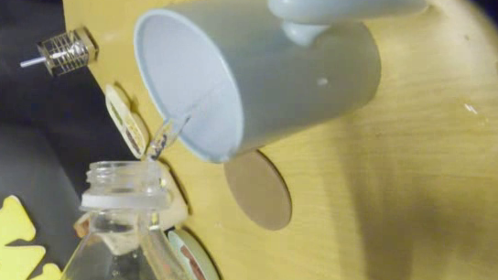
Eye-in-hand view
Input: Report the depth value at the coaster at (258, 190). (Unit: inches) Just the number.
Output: 12
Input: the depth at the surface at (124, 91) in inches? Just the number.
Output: 21
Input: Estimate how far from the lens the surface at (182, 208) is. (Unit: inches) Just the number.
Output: 20
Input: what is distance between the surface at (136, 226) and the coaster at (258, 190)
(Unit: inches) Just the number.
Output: 9
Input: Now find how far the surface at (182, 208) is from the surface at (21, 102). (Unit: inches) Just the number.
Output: 23
